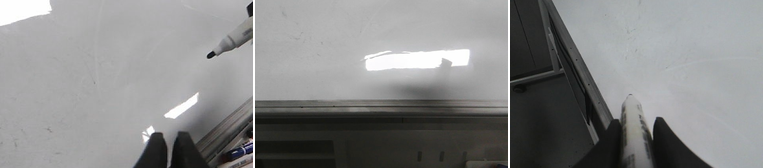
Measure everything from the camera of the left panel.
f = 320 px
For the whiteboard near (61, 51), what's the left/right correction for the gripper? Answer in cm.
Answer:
Around 9.6 centimeters left.
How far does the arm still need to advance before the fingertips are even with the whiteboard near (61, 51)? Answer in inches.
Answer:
I'd say 7.0 inches.
